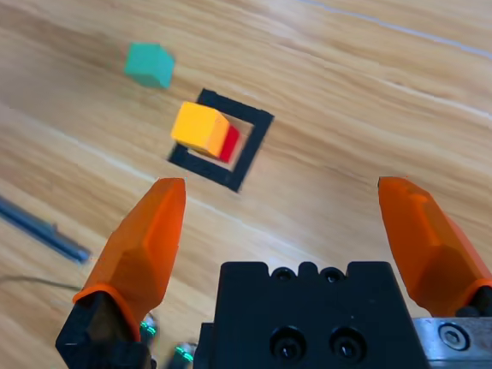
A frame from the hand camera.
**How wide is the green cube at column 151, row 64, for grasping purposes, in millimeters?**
55

